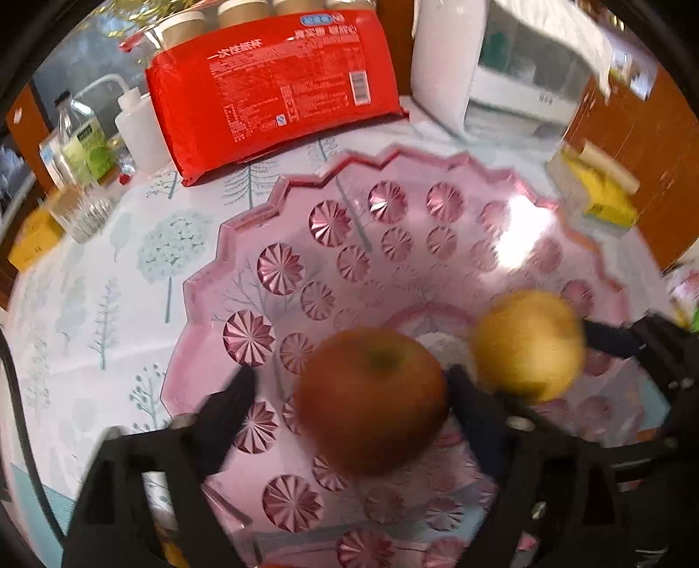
Which sits in front relative to the camera, pixel column 421, row 360 or pixel column 344, row 174?
pixel column 421, row 360
Which one is farther, camera-wise: pixel column 236, row 459 or pixel column 553, row 216?
pixel column 553, row 216
How far is pixel column 314, row 183 from where the picture was taken in centimeters?
15.1 centimetres
Of pixel column 237, row 255 and pixel column 139, row 285, which is a longer way from the camera?
pixel column 139, row 285
If you measured straight from pixel column 236, row 459 to pixel column 139, row 285 with a ruler, what would you get in centimeters?
19.2 centimetres
